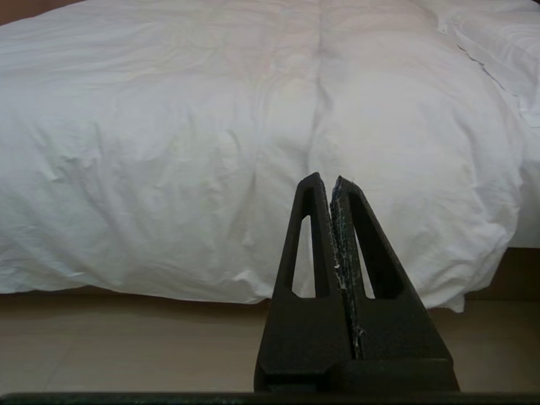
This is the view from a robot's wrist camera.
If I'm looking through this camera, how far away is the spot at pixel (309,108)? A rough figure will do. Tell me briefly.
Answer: I'd say 734 millimetres.
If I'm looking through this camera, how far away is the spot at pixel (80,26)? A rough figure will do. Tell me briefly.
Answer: I'd say 1310 millimetres.
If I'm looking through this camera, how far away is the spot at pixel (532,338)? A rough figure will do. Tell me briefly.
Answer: I'd say 942 millimetres.
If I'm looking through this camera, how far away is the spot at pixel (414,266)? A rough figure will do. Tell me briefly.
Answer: I'd say 638 millimetres.
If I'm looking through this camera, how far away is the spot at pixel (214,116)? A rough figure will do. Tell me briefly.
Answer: I'd say 746 millimetres.
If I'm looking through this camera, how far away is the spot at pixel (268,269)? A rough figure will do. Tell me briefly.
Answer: I'd say 797 millimetres.
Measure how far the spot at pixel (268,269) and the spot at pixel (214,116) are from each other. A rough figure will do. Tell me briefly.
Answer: About 338 millimetres.
